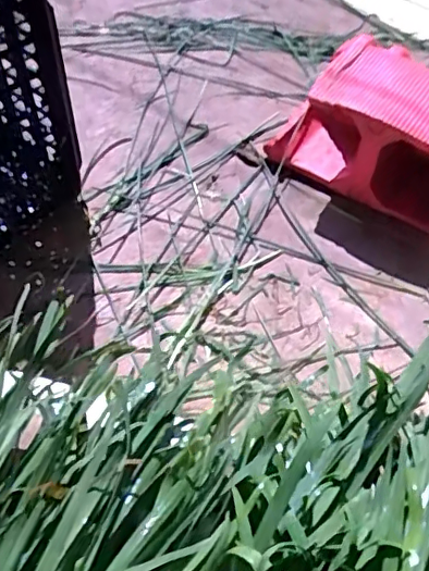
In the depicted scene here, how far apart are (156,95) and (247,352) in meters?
0.513

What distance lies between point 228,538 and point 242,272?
19.62 inches

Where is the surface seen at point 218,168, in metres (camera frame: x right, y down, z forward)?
(0.006, -0.176, 0.919)

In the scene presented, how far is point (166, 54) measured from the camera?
1.078 metres

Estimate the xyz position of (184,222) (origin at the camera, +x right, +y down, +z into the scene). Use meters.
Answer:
(-0.041, -0.086, 0.837)

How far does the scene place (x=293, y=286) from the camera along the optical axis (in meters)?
0.780

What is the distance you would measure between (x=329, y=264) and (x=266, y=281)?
0.297 feet

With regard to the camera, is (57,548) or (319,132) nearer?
(57,548)

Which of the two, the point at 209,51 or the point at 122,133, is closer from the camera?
the point at 122,133

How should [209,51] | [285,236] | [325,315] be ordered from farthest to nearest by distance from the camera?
[209,51]
[285,236]
[325,315]

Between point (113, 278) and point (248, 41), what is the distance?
0.573 m

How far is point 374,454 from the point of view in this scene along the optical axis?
36.1 centimetres

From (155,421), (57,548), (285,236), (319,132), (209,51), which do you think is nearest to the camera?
(57,548)

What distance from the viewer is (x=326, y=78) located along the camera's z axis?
821mm

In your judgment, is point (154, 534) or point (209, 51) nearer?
point (154, 534)

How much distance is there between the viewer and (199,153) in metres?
0.938

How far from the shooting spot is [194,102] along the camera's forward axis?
3.312 ft

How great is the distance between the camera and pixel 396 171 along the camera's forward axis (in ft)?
2.637

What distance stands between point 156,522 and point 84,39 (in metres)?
0.987

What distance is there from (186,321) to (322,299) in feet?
0.579

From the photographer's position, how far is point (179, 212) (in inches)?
33.39

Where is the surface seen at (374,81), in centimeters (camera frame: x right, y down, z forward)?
(21.5, -27.5, 82.1)

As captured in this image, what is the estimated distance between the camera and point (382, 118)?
0.768 m
